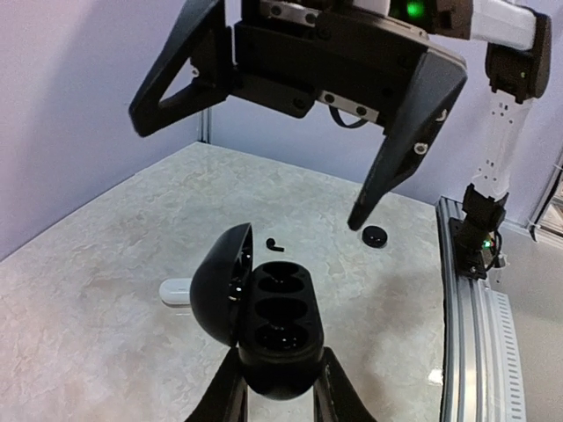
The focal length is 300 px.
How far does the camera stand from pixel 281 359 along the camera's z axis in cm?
6.7

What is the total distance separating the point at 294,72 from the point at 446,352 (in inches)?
16.36

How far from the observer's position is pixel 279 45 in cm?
14.4

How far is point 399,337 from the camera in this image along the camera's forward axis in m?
0.363

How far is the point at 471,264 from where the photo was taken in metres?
0.487

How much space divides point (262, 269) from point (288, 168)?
67.6 centimetres

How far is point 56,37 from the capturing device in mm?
372

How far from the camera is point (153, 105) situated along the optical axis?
11.5 centimetres

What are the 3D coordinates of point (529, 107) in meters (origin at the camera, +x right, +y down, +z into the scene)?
(0.370, -0.146, 0.318)

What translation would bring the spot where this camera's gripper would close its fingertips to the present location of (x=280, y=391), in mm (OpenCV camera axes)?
(0, -4, -24)

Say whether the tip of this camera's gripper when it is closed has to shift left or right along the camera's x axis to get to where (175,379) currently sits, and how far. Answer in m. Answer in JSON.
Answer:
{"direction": "left", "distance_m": 0.117}

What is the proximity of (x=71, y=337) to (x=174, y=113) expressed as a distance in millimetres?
349

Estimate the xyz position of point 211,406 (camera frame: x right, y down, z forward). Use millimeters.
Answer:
(-16, 49, 61)

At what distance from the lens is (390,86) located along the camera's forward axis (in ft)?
0.444

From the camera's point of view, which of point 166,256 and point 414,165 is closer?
point 414,165

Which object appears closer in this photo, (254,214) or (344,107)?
(344,107)

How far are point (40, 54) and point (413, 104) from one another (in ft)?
1.893

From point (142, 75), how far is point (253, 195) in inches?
15.47

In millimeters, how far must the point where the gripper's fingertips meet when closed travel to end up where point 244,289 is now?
28

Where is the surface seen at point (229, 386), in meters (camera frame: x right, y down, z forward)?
(-0.013, 0.048, 0.069)

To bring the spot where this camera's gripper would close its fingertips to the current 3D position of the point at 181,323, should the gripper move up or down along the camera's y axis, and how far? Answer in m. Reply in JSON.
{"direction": "down", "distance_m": 0.098}

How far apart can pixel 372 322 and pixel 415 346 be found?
0.236 feet

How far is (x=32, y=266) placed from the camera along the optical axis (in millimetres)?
378

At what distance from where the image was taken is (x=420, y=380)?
30.3 cm

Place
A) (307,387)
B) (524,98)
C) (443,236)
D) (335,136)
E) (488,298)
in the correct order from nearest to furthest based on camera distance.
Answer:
1. (307,387)
2. (524,98)
3. (488,298)
4. (443,236)
5. (335,136)

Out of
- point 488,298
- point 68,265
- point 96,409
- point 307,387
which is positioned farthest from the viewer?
point 488,298

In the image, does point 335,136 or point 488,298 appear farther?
point 335,136
